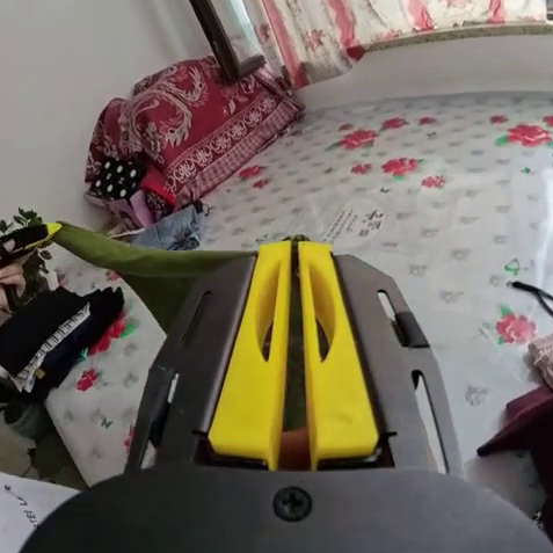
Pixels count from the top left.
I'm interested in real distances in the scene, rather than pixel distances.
Between the point at <507, 271> and the point at <537, 412>, the distance is 2 ft.
The distance separating the point at <535, 89> and the point at <0, 175> is roughly 12 ft.
Taking the point at <507, 271> as the reference, the point at <58, 21> is farther away by 2 ft.
Out of the point at <537, 412> and the point at <355, 124>, closest to the camera is the point at <537, 412>.
The depth of the point at <26, 80> is 5 ft.
Taking depth into account, the point at <58, 21> and the point at <355, 124> are 8 ft apart.
In this image, the depth of the point at <0, 175> is roughly 5 ft.
